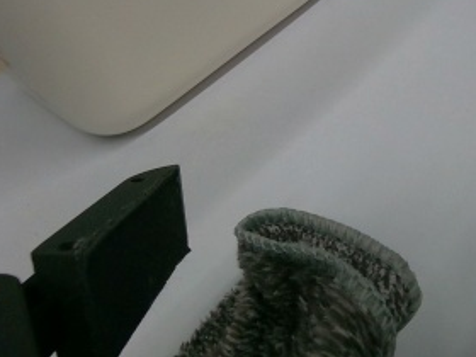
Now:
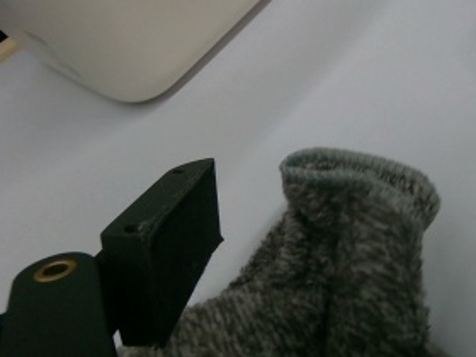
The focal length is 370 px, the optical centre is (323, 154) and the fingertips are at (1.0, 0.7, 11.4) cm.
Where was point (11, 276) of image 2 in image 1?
out of view
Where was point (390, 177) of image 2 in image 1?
[363, 257]
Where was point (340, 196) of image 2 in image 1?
[301, 275]
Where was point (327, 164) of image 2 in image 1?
[293, 228]
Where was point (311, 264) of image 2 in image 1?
[263, 350]
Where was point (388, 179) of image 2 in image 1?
[361, 259]
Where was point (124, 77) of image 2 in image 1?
[93, 109]
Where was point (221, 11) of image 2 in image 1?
[211, 48]
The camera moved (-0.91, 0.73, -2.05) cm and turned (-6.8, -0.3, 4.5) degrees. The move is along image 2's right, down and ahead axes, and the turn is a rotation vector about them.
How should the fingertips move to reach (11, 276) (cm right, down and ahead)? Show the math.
Match in image 1: out of view, so can't triangulate
Depth by eye ≈ 19.9 cm
Right of the camera ≈ -17.0 cm
Down from the camera ≈ 6.6 cm
Offset = (right, down, depth) - fingertips = (-17.0, 6.6, 19.9) - (1.0, 0.7, 11.4) = (-18.0, 5.9, 8.5) cm
Is that point where the fingertips would close? no
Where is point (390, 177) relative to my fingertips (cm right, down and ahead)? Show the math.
Match in image 1: (363, 257)
Lens distortion: small
With the camera's turn undone = (363, 257) rotated by (6.8, 0.3, -4.5) degrees = (370, 208)
Parallax in y = 208 - 177 = 31 px
Pixels from centre = 208 - 154 = 54 px
Depth = (focal length * move down - pixels from centre * move ahead) / parallax = (370 * 0.73 - 54 * (-2.05)) / 31 = (270.1 - (-110.7)) / 31 = 380.8 / 31 = 12.3 cm
Right of the camera = (x - centre x) * depth / focal length = (390 - 323) * 12.3 / 370 = 2.2 cm
Down from the camera = (y - centre y) * depth / focal length = (177 - 154) * 12.3 / 370 = 0.8 cm
Offset = (right, down, depth) - fingertips = (2.2, 0.8, 12.3) - (1.0, 0.7, 11.4) = (1.2, 0.1, 0.9) cm
Is that point where the fingertips would close? maybe
